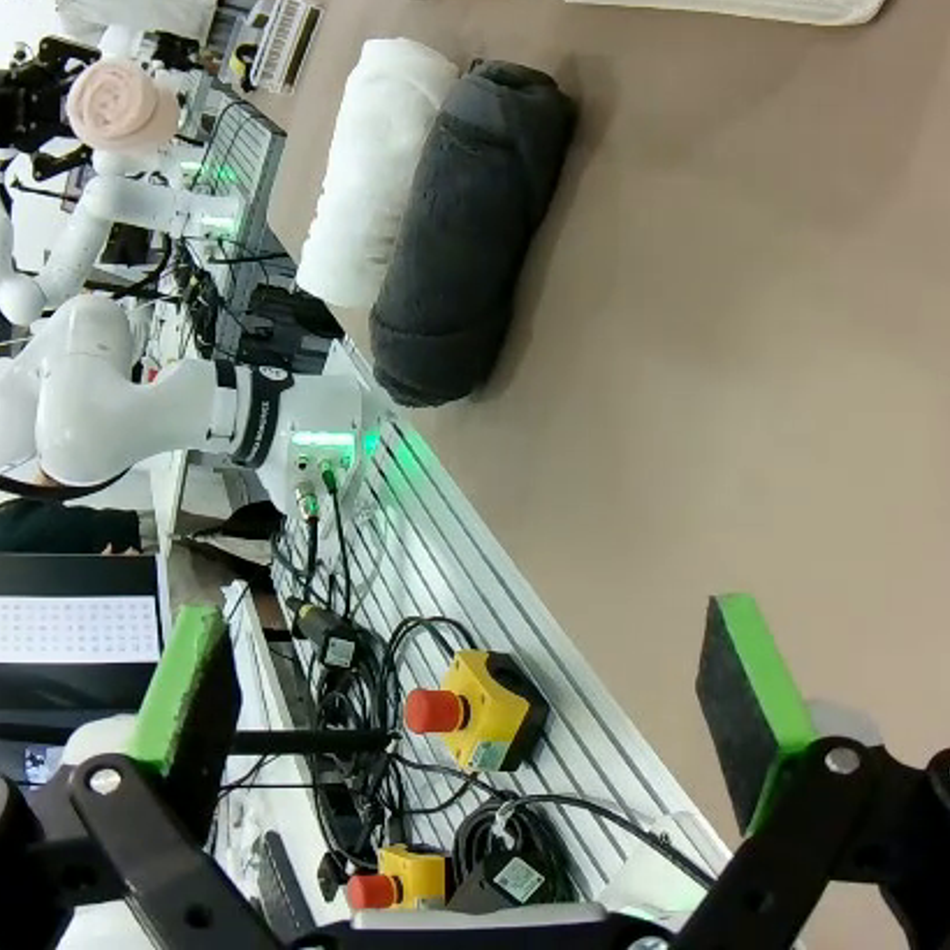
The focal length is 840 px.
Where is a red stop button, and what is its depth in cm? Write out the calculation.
Position in the image: (443, 712)
Edges: (404, 711), (469, 711)
Span in pixels = 469 - 404 = 65 px
Physical span: about 5.1 cm
Depth = focal length * physical span / span in pixels = 840 * 5.1 / 65 = 65.9 cm
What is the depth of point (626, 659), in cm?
37.7
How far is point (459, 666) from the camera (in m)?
0.673
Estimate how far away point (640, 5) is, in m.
0.438
